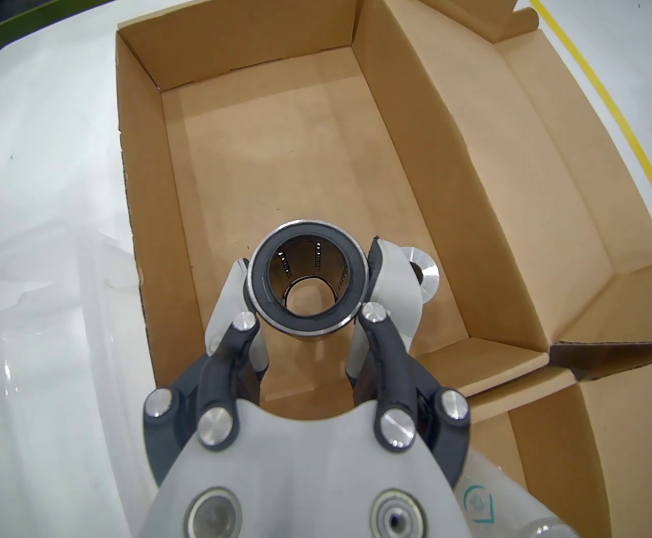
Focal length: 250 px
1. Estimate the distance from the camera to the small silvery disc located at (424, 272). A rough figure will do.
About 148 millimeters
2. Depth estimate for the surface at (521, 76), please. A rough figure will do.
About 258 millimeters
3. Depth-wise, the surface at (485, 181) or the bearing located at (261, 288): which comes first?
The bearing located at (261, 288)
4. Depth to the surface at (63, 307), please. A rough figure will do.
About 196 millimeters
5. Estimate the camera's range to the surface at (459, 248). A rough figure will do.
About 176 millimeters
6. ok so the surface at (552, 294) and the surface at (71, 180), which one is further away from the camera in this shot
The surface at (71, 180)
